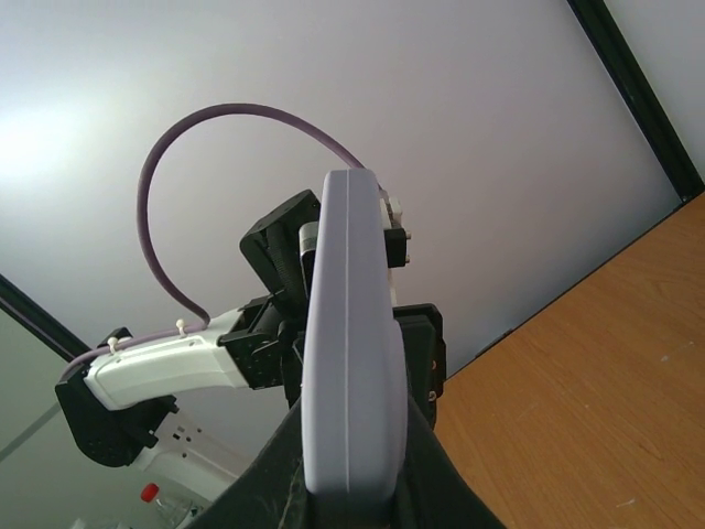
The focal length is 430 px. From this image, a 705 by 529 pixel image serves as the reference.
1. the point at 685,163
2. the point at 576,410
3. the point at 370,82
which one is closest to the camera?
the point at 576,410

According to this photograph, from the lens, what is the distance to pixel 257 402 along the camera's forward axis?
33.50 inches

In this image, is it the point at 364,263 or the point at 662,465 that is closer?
the point at 364,263

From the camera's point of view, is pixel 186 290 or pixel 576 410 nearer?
pixel 576 410

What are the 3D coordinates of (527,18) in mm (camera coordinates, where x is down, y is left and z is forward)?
(-382, -274, 667)

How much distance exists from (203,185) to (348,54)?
1.009 ft

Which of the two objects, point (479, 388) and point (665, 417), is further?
point (479, 388)

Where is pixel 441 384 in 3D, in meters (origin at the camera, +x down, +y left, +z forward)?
(0.079, -0.058, 0.280)

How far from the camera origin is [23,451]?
0.936m

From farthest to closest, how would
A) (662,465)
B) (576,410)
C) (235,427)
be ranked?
1. (235,427)
2. (576,410)
3. (662,465)

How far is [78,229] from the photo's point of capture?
705mm

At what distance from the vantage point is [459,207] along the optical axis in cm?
75.3

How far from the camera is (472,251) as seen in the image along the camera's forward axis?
0.781m

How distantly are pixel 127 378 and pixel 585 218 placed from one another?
76.2 centimetres

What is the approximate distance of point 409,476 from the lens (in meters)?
0.062

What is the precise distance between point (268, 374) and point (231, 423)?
22.39 inches

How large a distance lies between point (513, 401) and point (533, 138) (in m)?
0.431

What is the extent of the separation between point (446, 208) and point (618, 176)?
314mm

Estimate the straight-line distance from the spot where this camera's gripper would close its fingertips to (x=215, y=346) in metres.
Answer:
0.306

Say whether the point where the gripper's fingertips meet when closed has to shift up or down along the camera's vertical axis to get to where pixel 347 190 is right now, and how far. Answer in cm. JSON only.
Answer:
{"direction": "up", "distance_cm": 4.9}

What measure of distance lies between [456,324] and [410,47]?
0.491 m

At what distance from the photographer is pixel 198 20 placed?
2.054ft

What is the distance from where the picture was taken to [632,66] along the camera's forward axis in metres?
0.679

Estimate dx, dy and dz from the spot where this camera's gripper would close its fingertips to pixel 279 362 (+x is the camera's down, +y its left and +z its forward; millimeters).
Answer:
(50, 62, 262)

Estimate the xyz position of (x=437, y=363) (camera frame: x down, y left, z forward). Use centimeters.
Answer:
(6.5, -5.5, 27.7)

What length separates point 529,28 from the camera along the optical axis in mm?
672

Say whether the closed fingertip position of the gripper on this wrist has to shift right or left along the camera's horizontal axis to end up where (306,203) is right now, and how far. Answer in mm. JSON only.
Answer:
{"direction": "left", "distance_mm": 34}
